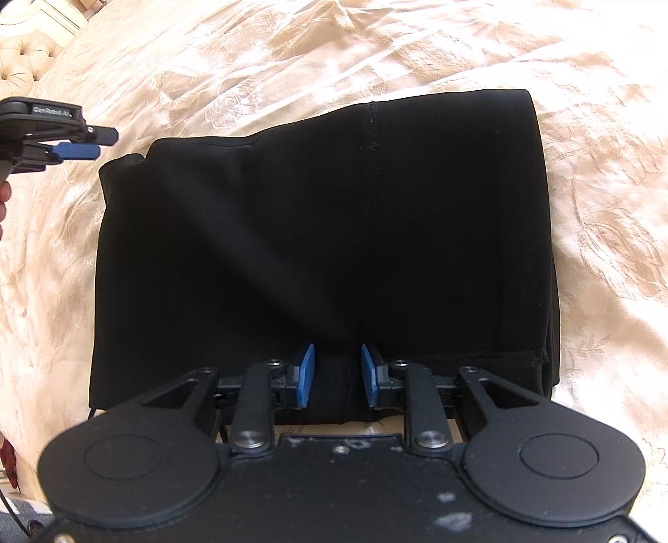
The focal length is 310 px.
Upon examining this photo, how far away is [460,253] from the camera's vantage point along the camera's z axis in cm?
12.8

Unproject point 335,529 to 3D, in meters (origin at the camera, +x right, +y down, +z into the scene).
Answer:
(-0.001, 0.039, 0.035)

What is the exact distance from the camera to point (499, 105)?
0.386 feet

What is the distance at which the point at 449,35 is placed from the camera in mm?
173

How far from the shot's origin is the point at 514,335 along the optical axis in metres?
0.12

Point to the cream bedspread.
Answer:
(585, 84)

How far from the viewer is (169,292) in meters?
0.16

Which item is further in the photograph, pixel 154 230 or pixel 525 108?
pixel 154 230

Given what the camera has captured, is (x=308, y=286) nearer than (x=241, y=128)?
Yes

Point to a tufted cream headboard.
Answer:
(25, 63)

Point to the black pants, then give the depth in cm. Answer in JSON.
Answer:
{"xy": [326, 234], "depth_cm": 14.6}

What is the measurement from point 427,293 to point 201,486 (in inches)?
4.50

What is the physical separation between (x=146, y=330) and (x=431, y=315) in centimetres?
16.5

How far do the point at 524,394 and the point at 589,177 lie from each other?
0.14 m

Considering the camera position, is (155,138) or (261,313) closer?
(261,313)

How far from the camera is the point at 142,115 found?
0.26m

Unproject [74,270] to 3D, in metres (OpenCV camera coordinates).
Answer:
(-0.305, -0.003, 0.257)

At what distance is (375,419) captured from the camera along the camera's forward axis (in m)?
0.13

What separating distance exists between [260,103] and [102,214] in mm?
206

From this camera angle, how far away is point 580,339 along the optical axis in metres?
0.12
